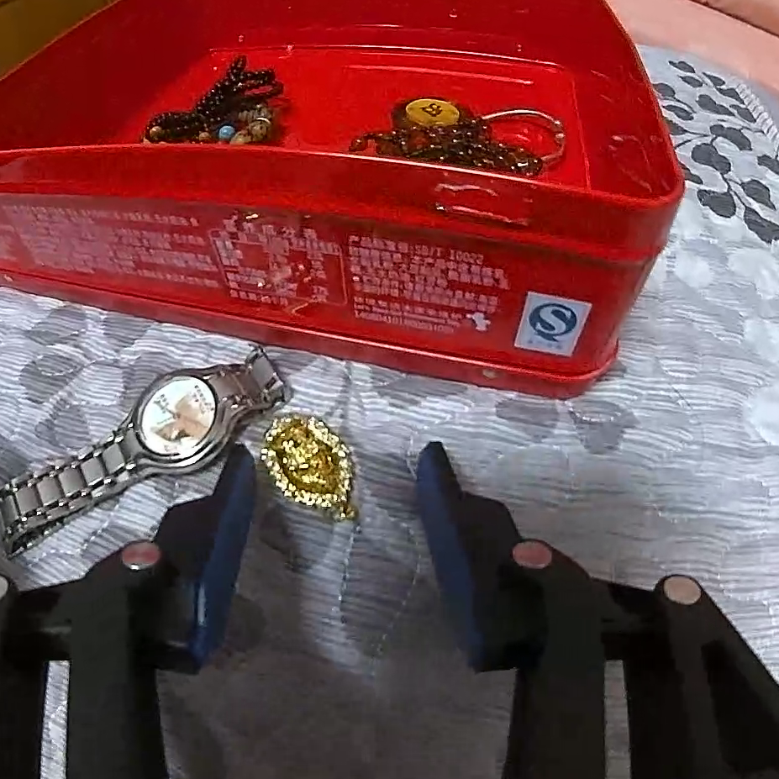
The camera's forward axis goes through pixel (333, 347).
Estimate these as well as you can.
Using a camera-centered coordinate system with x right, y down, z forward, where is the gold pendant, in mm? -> -7, 32, 123
